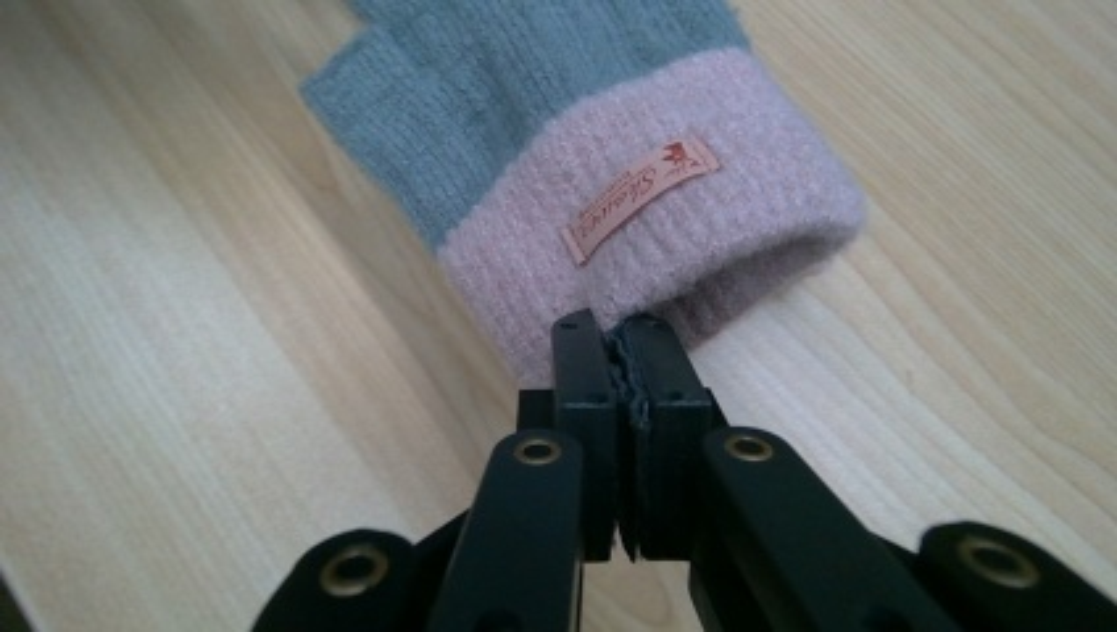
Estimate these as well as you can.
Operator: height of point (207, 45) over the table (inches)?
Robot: ~0.0 inches.
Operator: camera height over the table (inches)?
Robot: ~6.4 inches.
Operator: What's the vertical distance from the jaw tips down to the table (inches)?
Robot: ~2.1 inches.
